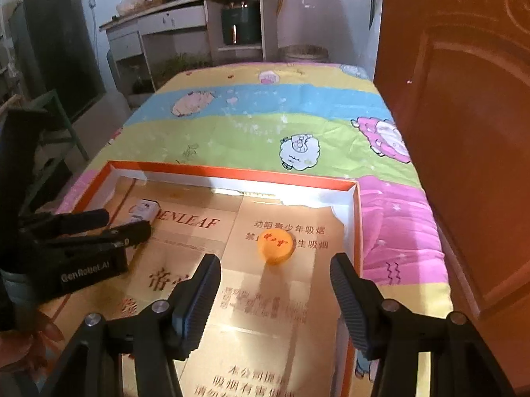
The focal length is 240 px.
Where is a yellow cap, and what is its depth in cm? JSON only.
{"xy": [276, 245], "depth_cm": 19.7}
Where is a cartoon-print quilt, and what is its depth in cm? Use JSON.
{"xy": [304, 118], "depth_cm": 35.0}
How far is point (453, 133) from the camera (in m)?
0.376
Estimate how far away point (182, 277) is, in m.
0.190
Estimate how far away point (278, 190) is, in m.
0.238
